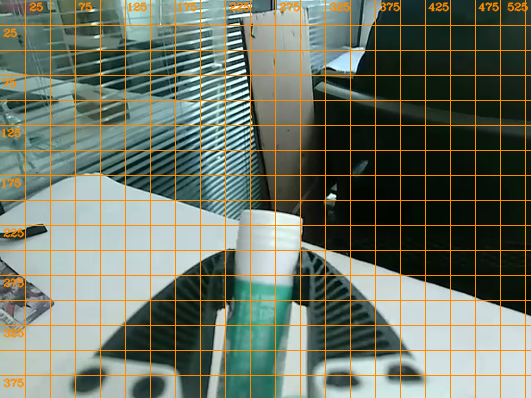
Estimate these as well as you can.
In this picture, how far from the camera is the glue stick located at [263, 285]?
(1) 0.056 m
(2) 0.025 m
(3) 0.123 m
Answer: 3
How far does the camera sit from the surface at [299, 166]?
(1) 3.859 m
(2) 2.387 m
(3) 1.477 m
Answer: 3
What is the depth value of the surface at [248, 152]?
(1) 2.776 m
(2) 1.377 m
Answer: 2
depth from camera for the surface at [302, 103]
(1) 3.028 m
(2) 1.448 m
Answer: 2
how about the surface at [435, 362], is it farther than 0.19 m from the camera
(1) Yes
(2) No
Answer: 1
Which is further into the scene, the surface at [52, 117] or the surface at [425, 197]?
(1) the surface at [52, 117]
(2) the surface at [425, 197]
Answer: 1
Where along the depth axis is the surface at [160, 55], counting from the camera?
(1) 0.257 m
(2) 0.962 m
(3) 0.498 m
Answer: 2
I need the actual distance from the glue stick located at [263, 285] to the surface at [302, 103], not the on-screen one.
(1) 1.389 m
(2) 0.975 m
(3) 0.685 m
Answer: 1
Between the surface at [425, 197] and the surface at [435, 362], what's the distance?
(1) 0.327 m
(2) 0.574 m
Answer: 1
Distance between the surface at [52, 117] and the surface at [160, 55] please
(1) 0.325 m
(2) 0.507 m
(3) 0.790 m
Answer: 1
